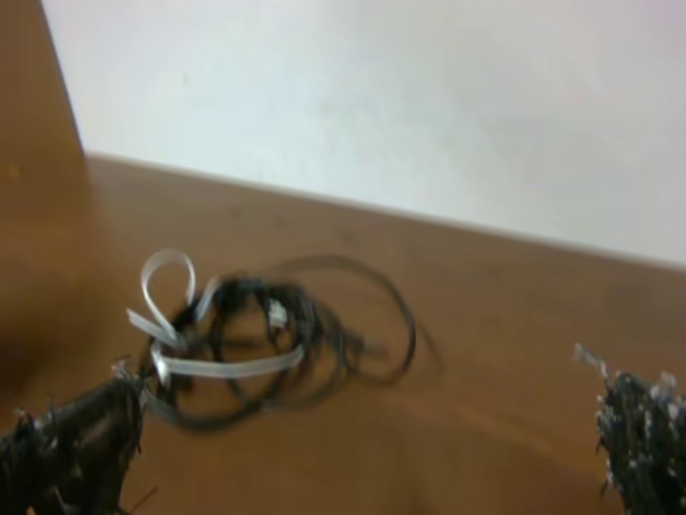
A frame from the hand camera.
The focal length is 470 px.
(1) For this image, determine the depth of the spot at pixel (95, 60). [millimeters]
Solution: 876 mm
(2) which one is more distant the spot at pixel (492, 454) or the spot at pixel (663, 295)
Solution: The spot at pixel (663, 295)
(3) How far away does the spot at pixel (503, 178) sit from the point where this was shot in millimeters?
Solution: 586 mm
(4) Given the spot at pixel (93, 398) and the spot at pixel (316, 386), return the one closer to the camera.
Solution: The spot at pixel (93, 398)
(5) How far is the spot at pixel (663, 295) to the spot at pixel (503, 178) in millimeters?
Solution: 225 mm
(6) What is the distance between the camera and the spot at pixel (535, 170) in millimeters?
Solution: 563 mm
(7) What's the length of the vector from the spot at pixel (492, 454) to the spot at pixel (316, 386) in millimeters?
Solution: 141 mm
